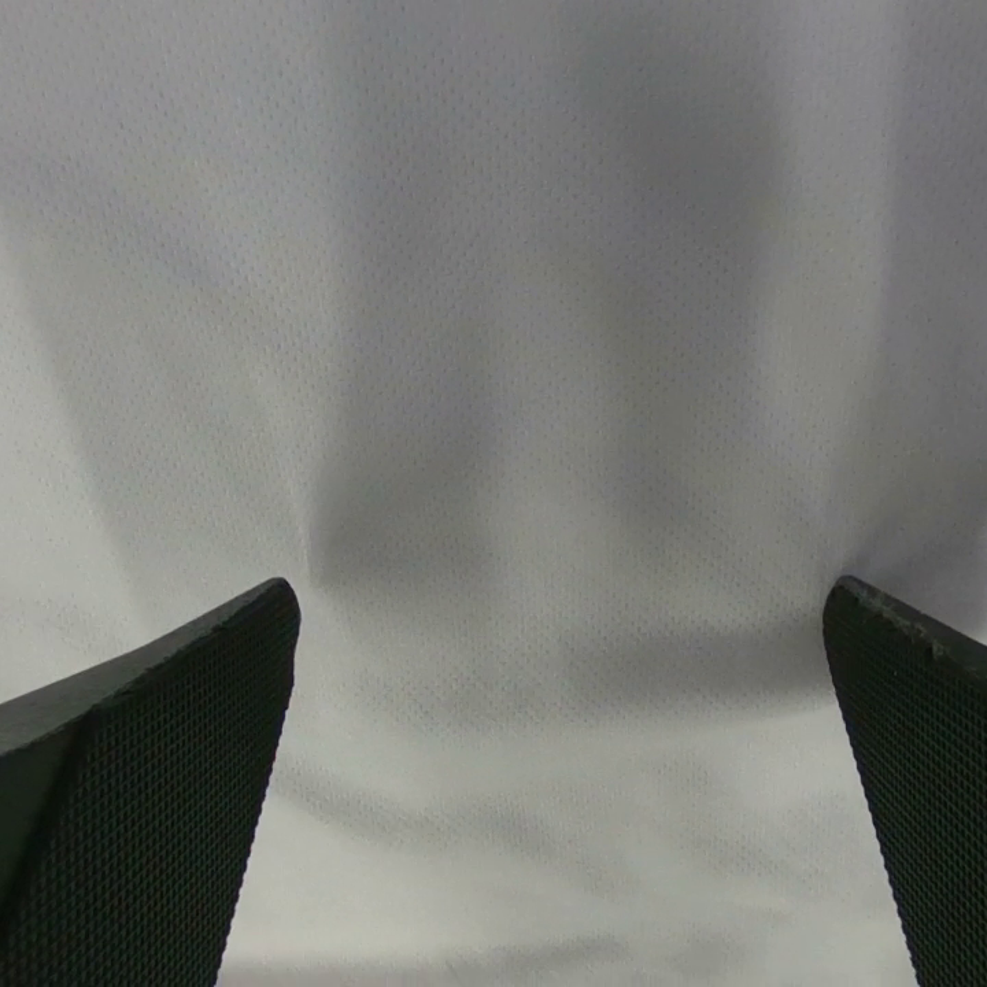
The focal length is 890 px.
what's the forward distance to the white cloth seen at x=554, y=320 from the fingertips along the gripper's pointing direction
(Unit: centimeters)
about 2.1 centimeters
